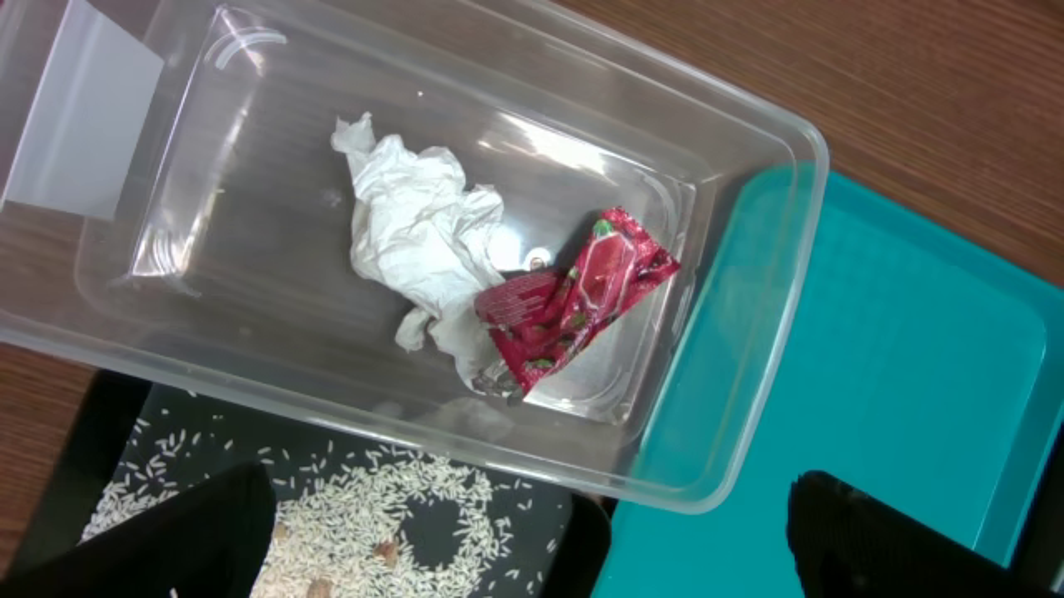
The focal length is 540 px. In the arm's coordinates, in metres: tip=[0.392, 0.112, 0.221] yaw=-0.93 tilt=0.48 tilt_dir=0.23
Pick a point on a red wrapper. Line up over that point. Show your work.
Red wrapper: at (549, 309)
Where the gripper would land: (455, 355)
Gap right in the image ~ 0.048 m
Gap up in the image ~ 0.026 m
Image right, in the arm's axes = (cos(yaw), sin(yaw)) = (cos(-0.93), sin(-0.93)) = (0.598, -0.802)
Image up, in the arm's axes = (-sin(yaw), cos(yaw)) = (0.802, 0.598)
Move = gap right * image right + gap up * image up = 0.048 * (0.598, -0.802) + 0.026 * (0.802, 0.598) = (0.050, -0.023) m
New position = tip + move = (0.392, 0.112) + (0.050, -0.023) = (0.442, 0.089) m
Distance to move = sqrt(0.050**2 + (-0.023)**2) = 0.055 m
Lined up before the move (within 0.02 m)? 0.055 >= 0.02, so no
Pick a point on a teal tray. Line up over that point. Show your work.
Teal tray: at (915, 406)
Where the gripper would land: (455, 355)
Gap right in the image ~ 0.329 m
Gap up in the image ~ -0.044 m
Image right, in the arm's axes = (cos(yaw), sin(yaw)) = (cos(-0.93), sin(-0.93)) = (0.598, -0.802)
Image up, in the arm's axes = (-sin(yaw), cos(yaw)) = (0.802, 0.598)
Move = gap right * image right + gap up * image up = 0.329 * (0.598, -0.802) + (-0.044) * (0.802, 0.598) = (0.161, -0.290) m
New position = tip + move = (0.392, 0.112) + (0.161, -0.290) = (0.553, -0.178) m
Distance to move = sqrt(0.161**2 + (-0.290)**2) = 0.332 m
Lined up before the move (within 0.02 m)? 0.332 >= 0.02, so no
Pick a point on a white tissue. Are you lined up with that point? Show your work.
White tissue: at (423, 223)
Where the gripper would land: (455, 355)
Gap right in the image ~ -0.018 m
Gap up in the image ~ 0.067 m
Image right, in the arm's axes = (cos(yaw), sin(yaw)) = (cos(-0.93), sin(-0.93)) = (0.598, -0.802)
Image up, in the arm's axes = (-sin(yaw), cos(yaw)) = (0.802, 0.598)
Move = gap right * image right + gap up * image up = -0.018 * (0.598, -0.802) + 0.067 * (0.802, 0.598) = (0.043, 0.055) m
New position = tip + move = (0.392, 0.112) + (0.043, 0.055) = (0.435, 0.167) m
Distance to move = sqrt(0.043**2 + 0.055**2) = 0.070 m
Lined up (within 0.02 m)? 0.070 >= 0.02, so no
